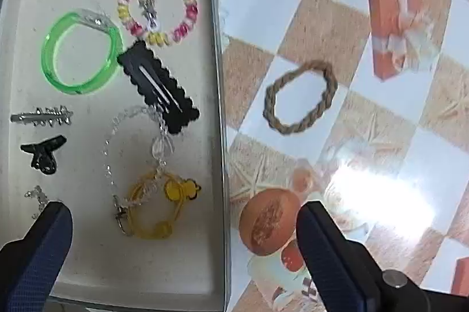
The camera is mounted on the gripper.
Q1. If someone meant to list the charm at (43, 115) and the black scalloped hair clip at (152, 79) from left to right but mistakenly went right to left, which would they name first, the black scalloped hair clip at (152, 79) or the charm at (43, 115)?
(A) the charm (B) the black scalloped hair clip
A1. (B)

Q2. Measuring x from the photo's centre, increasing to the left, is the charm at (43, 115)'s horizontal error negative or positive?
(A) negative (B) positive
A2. (B)

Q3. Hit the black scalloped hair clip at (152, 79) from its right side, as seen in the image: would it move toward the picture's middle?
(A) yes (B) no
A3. (B)

